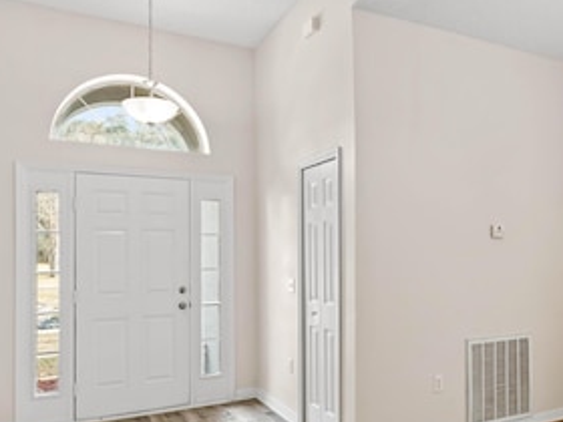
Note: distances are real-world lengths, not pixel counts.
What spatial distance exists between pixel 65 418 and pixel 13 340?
77 cm

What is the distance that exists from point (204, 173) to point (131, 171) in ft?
2.08

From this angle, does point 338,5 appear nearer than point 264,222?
Yes

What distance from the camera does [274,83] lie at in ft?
16.4

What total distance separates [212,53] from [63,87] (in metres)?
1.35

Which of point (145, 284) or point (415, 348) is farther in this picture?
point (145, 284)

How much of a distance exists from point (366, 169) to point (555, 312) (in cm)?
219

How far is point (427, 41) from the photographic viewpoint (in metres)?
3.88

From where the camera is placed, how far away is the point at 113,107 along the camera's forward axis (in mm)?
5105

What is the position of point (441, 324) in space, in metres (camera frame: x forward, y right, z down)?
(3.76, 1.20, 0.85)

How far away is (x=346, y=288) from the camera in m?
3.60

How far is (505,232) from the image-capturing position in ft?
13.3

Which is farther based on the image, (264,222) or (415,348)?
(264,222)

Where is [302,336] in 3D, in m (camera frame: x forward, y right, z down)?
(4.24, 0.19, 1.03)

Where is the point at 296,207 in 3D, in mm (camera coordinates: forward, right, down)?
(4441, 157, -8)

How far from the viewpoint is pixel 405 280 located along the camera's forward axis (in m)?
3.67

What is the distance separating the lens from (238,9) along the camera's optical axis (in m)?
4.67

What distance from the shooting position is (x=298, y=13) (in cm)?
452

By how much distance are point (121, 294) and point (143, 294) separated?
181mm

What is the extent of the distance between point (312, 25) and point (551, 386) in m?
3.56

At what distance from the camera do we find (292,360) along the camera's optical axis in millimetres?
4400
